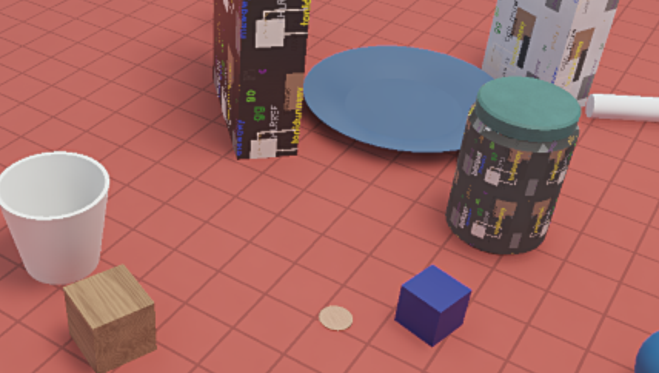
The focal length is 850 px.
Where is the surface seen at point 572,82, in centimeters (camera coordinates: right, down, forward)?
(24.6, -10.6, 91.6)

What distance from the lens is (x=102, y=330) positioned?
56.7 cm

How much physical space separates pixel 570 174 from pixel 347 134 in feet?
0.705

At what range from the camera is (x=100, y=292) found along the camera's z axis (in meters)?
0.589

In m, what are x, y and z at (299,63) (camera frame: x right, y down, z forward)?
(-0.028, -0.110, 0.772)

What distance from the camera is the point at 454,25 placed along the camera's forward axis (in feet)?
3.580

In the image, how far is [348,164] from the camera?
82.9 cm

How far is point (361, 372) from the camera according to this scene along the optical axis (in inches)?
24.41

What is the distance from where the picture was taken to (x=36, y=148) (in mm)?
803

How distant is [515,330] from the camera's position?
67.1cm

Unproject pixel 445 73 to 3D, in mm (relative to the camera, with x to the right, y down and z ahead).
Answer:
(126, -124, 965)

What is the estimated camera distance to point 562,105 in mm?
692

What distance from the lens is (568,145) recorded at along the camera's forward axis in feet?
2.241
